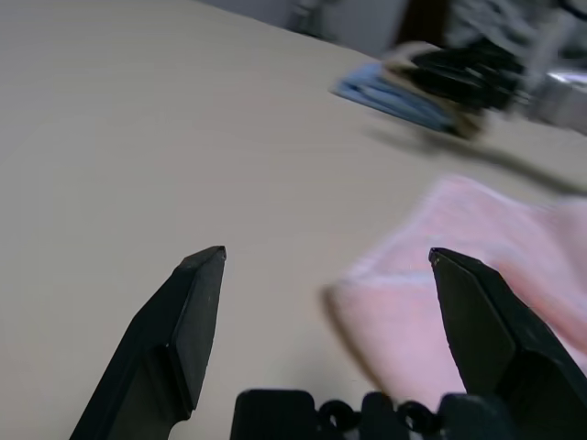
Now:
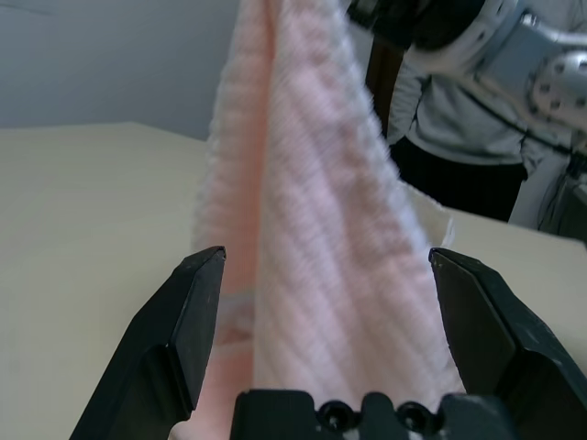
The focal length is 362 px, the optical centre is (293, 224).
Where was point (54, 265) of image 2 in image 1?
[150, 109]
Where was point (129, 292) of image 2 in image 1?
[218, 135]
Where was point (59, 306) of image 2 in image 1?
[164, 138]
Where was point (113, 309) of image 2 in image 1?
[207, 144]
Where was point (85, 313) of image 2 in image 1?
[186, 145]
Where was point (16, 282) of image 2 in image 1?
[124, 119]
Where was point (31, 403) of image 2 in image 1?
[166, 194]
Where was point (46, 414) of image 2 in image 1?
[179, 201]
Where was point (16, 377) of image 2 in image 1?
[149, 178]
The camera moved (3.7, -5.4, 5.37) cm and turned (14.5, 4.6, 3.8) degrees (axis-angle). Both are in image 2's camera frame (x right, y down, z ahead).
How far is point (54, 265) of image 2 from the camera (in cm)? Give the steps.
Match in image 1: (150, 109)
Lens distortion: small
With the camera's turn undone = (150, 109) rotated by (-14.5, -4.6, -3.8) degrees = (118, 212)
Parallax in x = 118 - 54 = 64 px
Pixels from centre = 118 - 293 = -175 px
Depth = (focal length * move right - pixels from centre * move ahead) / parallax = (362 * 3.7 - (-175) * 5.37) / 64 = (1339.4 - (-939.75)) / 64 = 2279.15 / 64 = 35.6 cm
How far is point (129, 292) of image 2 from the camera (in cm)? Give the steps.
Match in image 1: (218, 135)
Lens distortion: small
With the camera's turn undone = (218, 135) rotated by (-14.5, -4.6, -3.8) degrees = (187, 234)
Parallax in x = 187 - 129 = 58 px
Pixels from centre = 187 - 293 = -106 px
Depth = (focal length * move right - pixels from centre * move ahead) / parallax = (362 * 3.7 - (-106) * 5.37) / 58 = (1339.4 - (-569.22)) / 58 = 1908.62 / 58 = 32.9 cm
